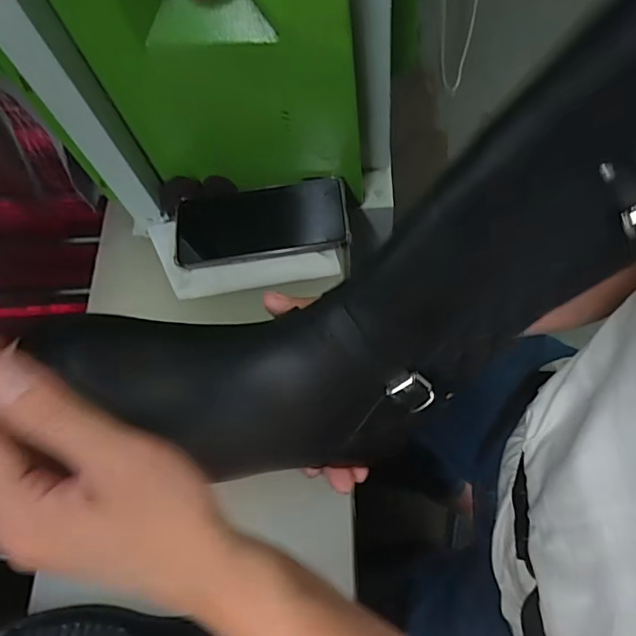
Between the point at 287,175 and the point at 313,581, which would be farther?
the point at 287,175

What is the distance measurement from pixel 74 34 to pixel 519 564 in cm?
52.3

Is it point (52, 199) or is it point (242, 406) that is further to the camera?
point (52, 199)

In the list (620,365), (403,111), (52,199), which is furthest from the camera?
(403,111)

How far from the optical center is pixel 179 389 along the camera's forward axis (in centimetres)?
31.3

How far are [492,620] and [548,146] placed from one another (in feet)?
1.455

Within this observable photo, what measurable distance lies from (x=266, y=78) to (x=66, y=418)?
29.5 centimetres

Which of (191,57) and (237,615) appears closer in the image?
(237,615)

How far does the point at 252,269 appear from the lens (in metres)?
0.488

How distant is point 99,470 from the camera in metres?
0.238

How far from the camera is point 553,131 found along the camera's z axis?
0.624 feet

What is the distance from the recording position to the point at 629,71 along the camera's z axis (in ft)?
0.553

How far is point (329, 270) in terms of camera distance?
48.5cm

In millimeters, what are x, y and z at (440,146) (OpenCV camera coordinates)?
(377, -521, 1531)

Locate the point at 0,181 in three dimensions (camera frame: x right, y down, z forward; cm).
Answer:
(-30.8, -13.4, 54.6)

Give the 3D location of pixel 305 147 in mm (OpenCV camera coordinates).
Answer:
(-9, -158, 480)

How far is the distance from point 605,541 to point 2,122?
0.584 meters

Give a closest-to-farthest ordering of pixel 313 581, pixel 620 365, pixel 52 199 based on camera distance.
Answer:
1. pixel 313 581
2. pixel 620 365
3. pixel 52 199

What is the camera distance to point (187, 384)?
31.2cm

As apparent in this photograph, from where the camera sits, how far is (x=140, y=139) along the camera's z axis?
1.549ft

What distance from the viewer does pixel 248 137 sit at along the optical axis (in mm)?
469

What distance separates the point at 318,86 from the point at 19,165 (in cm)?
31.0

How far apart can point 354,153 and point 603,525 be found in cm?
37.3
